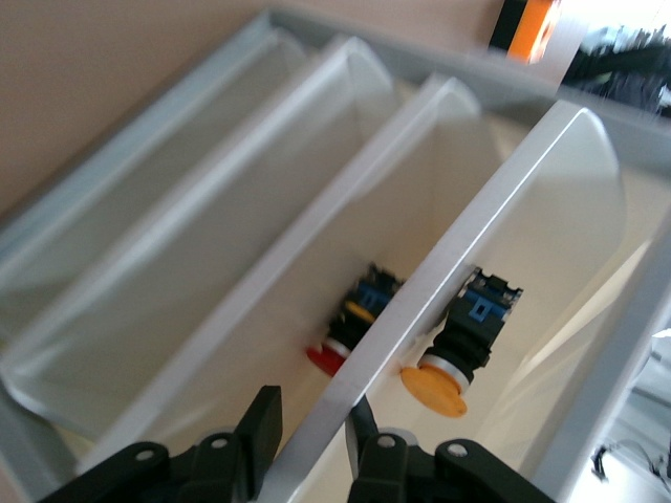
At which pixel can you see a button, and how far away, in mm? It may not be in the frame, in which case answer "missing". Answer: [454, 356], 206 millimeters
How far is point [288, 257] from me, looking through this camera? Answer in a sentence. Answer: In this image, the depth of point [288, 257] is roughly 182 millimeters.
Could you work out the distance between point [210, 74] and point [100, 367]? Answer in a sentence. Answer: Point [210, 74] and point [100, 367] sit about 184 millimeters from each other.
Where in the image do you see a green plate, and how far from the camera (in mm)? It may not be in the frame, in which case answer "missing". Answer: missing
